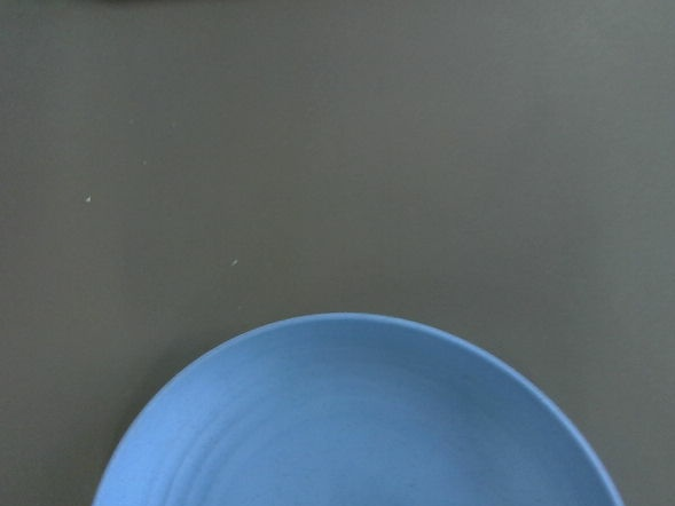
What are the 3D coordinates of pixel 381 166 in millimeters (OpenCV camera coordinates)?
(20, -41, 248)

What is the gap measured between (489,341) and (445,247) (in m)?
0.046

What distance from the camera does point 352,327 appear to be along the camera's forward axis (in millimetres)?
215

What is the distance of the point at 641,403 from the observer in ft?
0.713

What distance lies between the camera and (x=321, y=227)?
0.821 ft

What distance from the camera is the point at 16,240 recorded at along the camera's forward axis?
28.0cm

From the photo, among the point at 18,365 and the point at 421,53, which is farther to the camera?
the point at 18,365

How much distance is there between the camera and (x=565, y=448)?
198mm

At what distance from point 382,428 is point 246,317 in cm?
8.0

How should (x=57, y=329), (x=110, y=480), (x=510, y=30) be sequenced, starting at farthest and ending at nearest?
(x=57, y=329), (x=510, y=30), (x=110, y=480)

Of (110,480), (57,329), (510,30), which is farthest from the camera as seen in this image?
(57,329)

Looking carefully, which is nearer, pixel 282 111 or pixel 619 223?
pixel 619 223

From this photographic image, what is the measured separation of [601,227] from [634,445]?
0.301 feet

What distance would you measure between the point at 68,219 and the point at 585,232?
25.1 cm

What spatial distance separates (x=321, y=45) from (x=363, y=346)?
0.483 ft

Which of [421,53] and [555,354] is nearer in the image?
[555,354]

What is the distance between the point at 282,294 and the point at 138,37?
0.514 feet

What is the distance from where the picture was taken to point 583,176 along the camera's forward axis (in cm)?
23.0

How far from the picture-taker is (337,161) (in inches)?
9.91

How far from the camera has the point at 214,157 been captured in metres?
0.264

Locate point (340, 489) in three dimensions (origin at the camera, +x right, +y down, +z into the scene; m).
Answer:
(0.002, 0.104, 0.234)

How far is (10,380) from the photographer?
273mm

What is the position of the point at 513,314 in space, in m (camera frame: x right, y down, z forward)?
(0.077, 0.027, 0.230)
